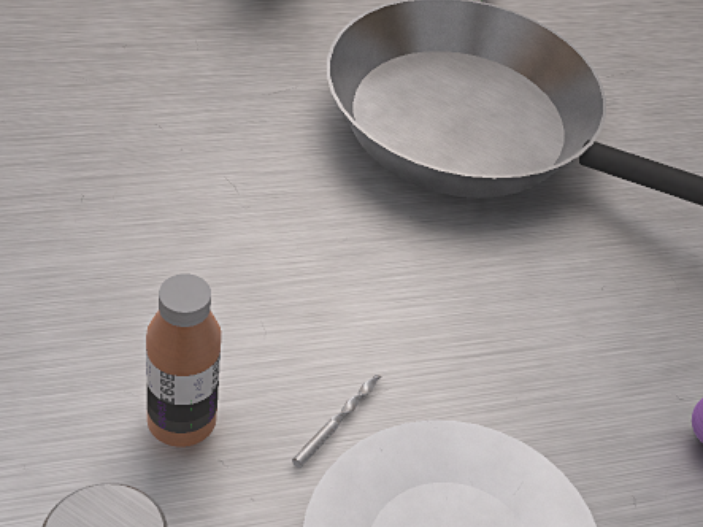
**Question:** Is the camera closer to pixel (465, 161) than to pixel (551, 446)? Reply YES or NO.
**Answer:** NO

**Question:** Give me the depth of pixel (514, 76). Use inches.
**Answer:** roughly 43.1 inches

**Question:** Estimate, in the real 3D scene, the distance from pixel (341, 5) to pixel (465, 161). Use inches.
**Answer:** roughly 9.2 inches

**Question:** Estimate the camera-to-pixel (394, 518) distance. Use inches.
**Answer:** roughly 30.3 inches

